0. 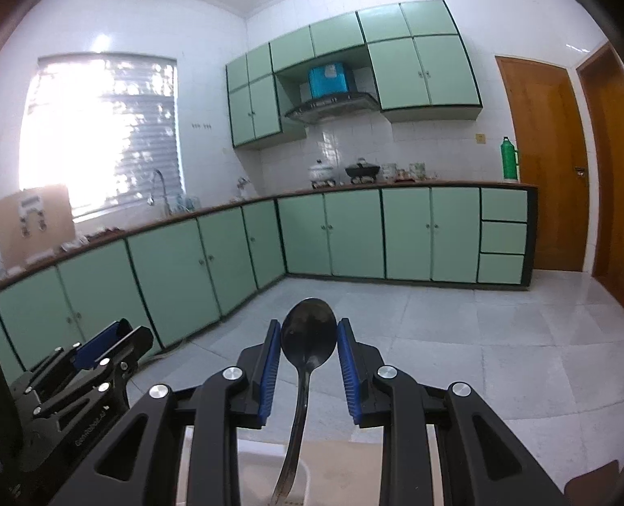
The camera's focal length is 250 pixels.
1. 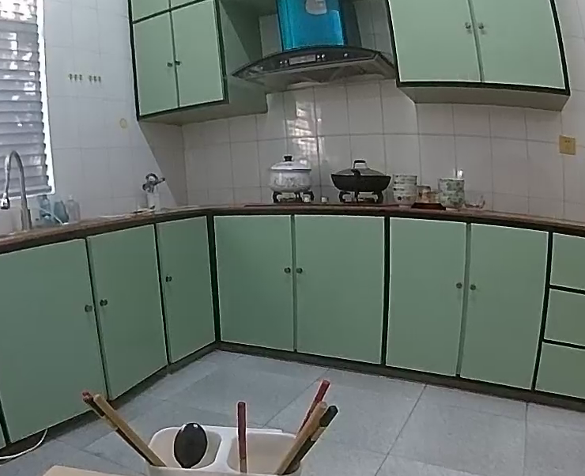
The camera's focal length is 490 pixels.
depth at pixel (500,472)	1.37 m
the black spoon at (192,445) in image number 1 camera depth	0.45 m
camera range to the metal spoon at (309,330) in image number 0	0.12 m
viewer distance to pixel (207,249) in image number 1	2.52 m
